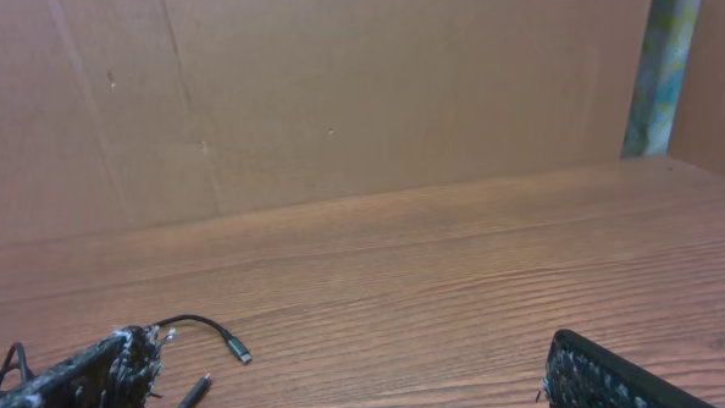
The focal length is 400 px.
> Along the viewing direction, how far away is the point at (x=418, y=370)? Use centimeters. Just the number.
31.6
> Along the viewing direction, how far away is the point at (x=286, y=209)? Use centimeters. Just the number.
62.8
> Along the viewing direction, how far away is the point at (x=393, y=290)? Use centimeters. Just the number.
41.3
